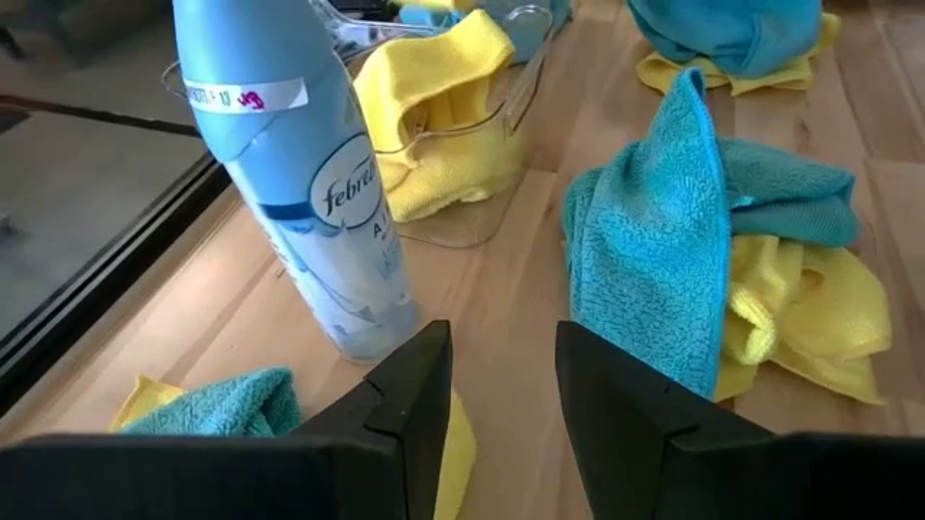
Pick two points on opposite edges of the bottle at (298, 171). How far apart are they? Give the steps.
True size: about 5.3 cm
Opposite edges: (241, 193), (371, 144)
Apparent size = sqrt((371 - 241)^2 + (193 - 144)^2) = 139 px
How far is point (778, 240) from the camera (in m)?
0.248
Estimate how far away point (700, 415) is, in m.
0.064
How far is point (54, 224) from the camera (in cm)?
182.2
